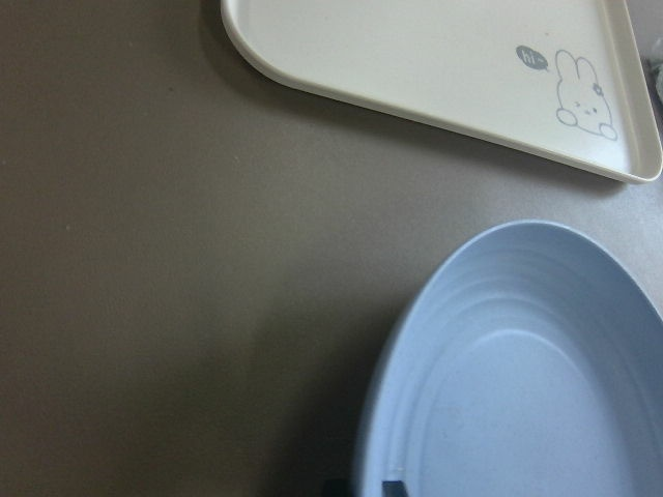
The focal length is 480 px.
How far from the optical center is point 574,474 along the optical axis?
22.1cm

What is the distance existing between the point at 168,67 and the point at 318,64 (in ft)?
0.228

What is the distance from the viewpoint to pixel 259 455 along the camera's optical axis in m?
0.169

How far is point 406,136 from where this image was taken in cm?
24.4

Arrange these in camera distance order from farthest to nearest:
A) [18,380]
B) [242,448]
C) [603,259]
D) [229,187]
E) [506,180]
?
[506,180], [603,259], [229,187], [242,448], [18,380]

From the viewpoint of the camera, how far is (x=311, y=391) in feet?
0.604

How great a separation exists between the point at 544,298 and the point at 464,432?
0.074 m

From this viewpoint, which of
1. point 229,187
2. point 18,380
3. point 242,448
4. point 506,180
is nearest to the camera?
point 18,380

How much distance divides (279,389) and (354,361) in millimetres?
34

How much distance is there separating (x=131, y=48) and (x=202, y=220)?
0.075 meters

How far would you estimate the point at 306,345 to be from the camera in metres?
0.189

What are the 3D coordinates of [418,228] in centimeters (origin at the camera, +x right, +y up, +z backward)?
(4.1, 1.1, -23.0)

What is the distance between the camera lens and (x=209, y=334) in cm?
17.3

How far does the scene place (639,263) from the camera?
303mm

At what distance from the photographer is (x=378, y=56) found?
0.248 meters

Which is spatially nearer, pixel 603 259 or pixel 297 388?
pixel 297 388

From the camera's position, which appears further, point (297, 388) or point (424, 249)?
point (424, 249)

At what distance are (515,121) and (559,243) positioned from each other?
104 mm

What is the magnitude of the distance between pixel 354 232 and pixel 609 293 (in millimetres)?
126

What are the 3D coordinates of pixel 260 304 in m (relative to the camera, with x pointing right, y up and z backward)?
(-0.027, -0.021, -0.185)

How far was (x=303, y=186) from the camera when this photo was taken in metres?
0.208

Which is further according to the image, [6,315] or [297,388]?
[297,388]

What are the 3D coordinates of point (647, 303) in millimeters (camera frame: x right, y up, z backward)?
(150, -25, -229)
